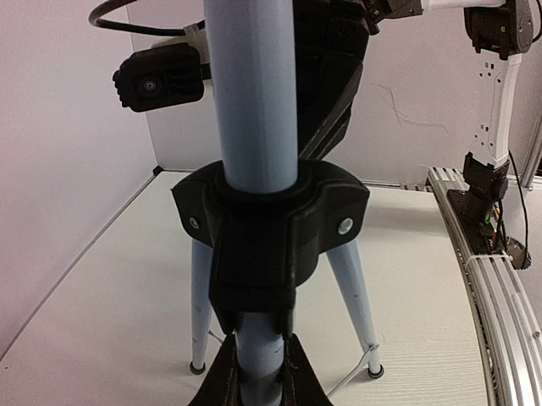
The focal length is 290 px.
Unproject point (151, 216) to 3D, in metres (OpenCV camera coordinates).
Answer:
(-0.244, 0.041, 0.597)

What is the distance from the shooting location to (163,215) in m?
0.601

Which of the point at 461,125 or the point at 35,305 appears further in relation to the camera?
the point at 461,125

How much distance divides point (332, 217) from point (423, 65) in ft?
2.038

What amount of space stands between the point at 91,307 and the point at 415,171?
75.6cm

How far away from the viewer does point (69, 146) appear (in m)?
0.474

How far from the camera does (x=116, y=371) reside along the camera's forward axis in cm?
30.7

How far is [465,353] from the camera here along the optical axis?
0.933 ft

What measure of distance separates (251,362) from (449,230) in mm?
566

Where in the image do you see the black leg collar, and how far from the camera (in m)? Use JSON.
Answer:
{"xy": [271, 228], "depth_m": 0.066}

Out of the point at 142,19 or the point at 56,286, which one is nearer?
the point at 56,286

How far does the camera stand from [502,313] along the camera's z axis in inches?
12.12

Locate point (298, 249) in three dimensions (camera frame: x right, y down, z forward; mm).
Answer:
(9, 12, 69)

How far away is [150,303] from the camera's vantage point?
0.409 m

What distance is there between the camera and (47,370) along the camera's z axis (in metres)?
0.291

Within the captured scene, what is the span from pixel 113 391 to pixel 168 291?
7.29 inches

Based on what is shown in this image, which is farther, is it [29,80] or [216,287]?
[29,80]

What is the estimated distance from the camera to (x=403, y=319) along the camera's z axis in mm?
353
